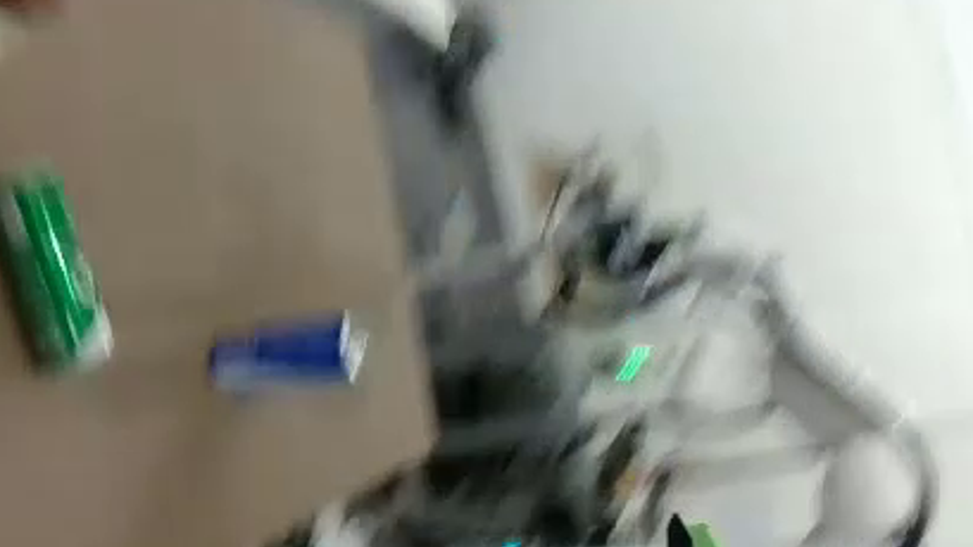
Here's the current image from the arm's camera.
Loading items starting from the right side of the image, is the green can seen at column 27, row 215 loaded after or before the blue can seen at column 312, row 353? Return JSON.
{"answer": "after"}

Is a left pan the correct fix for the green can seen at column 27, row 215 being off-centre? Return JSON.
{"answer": "yes"}

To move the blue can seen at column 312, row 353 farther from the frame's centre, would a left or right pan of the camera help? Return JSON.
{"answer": "right"}

